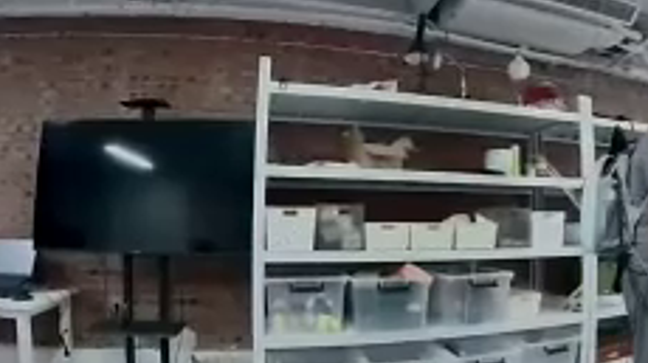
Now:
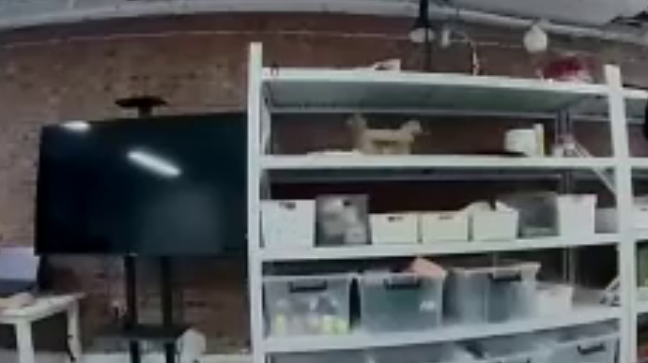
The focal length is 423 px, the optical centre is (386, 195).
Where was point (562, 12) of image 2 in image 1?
[540, 41]
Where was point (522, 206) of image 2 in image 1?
[499, 219]
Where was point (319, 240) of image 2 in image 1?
[318, 245]
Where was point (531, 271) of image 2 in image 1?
[505, 278]
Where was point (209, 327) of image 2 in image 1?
[201, 324]
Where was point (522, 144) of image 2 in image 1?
[501, 163]
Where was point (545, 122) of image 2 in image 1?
[520, 142]
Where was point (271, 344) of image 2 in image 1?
[270, 341]
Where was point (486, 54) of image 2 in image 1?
[471, 77]
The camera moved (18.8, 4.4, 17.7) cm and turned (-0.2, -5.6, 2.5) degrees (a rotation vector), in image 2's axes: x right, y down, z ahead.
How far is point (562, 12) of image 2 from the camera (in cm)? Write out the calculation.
In image 1: (540, 41)
Lens distortion: too large to triangulate
Depth ≈ 269.1 cm
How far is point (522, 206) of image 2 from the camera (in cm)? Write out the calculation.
In image 1: (499, 219)
Lens distortion: small
Corrected for the turn = (499, 219) rotated by (0.2, 5.6, -2.5) degrees = (546, 212)
Parallax in x = 546 - 522 = 24 px
Pixels from centre = 546 - 386 = 160 px
Depth = (focal length * move right - pixels from centre * move ahead) / parallax = (423 * 18.8 - 160 * 17.7) / 24 = (7952.4 - 2832) / 24 = 5120.4 / 24 = 213.3 cm
